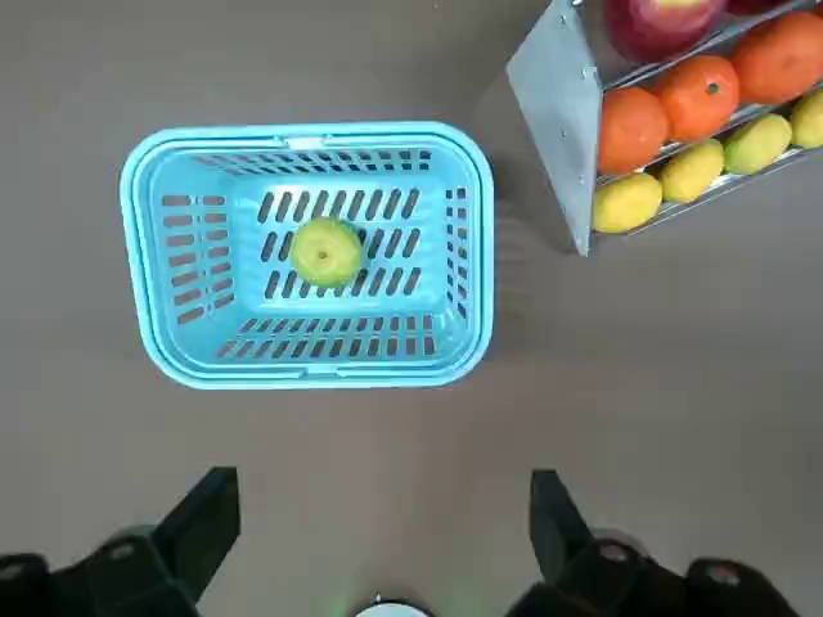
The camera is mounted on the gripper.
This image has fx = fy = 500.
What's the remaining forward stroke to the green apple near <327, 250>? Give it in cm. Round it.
It's 40 cm.

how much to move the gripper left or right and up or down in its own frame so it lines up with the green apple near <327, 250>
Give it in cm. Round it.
You'd move 9 cm left and 7 cm up.

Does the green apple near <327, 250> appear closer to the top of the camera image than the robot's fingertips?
Yes.

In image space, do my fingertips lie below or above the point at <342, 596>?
In the photo, the fingertips are above the point at <342, 596>.

